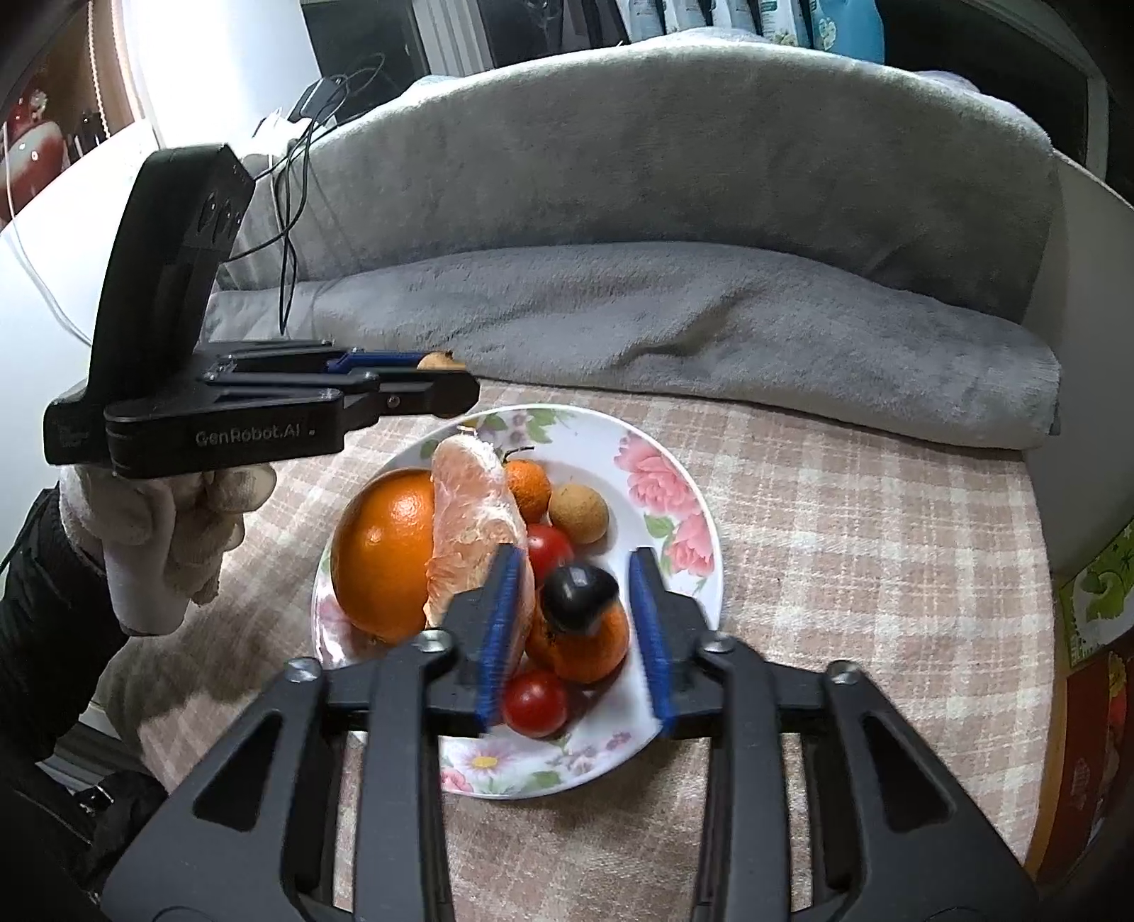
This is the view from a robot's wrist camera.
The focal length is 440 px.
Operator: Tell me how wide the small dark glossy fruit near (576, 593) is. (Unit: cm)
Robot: 1.9 centimetres
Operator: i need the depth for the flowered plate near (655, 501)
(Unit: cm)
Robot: 18.0 centimetres
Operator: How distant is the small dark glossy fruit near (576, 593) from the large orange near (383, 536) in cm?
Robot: 7.3 centimetres
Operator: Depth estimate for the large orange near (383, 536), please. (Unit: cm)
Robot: 14.4 centimetres
